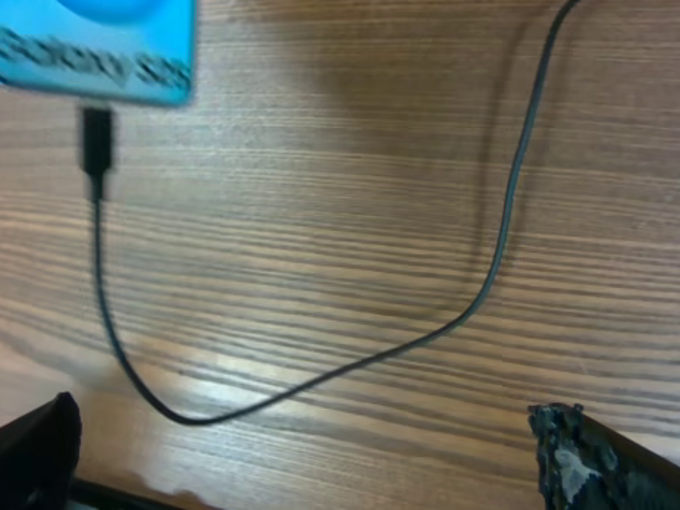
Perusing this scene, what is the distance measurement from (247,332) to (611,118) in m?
0.247

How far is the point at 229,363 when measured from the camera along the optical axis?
33.0 centimetres

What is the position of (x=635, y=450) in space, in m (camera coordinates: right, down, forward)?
(0.045, 0.030, 0.075)

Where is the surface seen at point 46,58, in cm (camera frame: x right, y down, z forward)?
(-9.4, -6.3, 14.4)

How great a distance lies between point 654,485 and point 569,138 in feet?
0.736

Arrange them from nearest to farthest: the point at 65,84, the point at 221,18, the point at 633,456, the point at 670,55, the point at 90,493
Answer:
the point at 633,456 → the point at 65,84 → the point at 670,55 → the point at 221,18 → the point at 90,493

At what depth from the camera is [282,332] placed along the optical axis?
0.316 metres

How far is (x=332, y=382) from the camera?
31.3cm

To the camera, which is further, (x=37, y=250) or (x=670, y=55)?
(x=37, y=250)

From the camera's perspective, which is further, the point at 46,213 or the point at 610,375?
the point at 46,213

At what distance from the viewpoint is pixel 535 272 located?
0.891ft

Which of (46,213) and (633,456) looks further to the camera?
(46,213)

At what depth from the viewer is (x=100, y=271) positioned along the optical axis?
1.132 feet

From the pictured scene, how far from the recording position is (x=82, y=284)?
1.153 feet

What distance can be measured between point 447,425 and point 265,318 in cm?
13.3

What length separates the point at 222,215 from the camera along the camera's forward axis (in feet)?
1.028

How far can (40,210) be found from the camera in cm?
35.1

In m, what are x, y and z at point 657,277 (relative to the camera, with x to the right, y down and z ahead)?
(0.165, 0.011, 0.257)

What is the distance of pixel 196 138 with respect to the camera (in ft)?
1.015

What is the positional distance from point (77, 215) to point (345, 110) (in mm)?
216

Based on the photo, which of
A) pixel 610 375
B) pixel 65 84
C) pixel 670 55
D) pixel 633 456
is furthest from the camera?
pixel 610 375

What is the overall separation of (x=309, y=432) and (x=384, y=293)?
0.112m

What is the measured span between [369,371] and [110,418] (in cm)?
21.6
